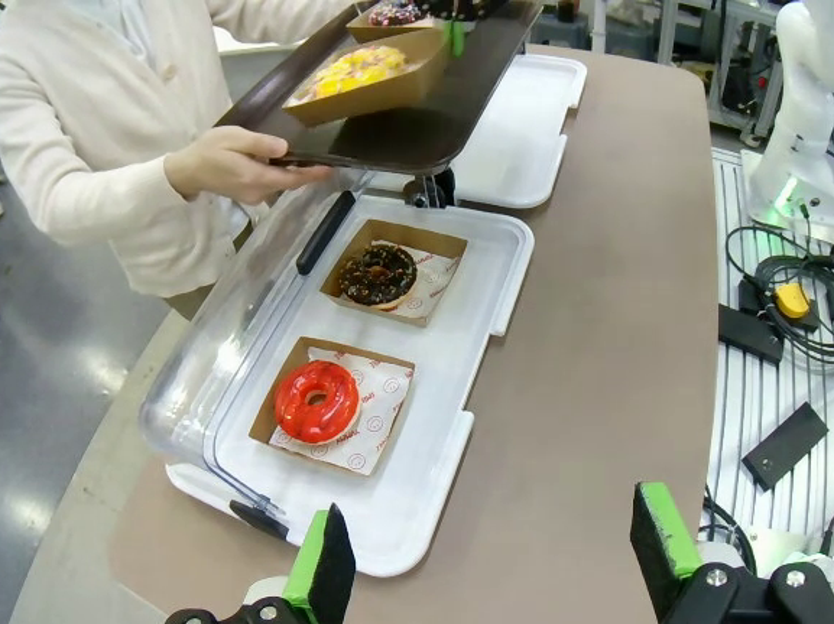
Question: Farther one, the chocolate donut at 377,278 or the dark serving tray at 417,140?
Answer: The chocolate donut.

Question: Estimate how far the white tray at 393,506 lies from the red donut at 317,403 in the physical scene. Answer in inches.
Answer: 5.2 inches.

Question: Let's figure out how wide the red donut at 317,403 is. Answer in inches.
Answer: 3.5 inches.

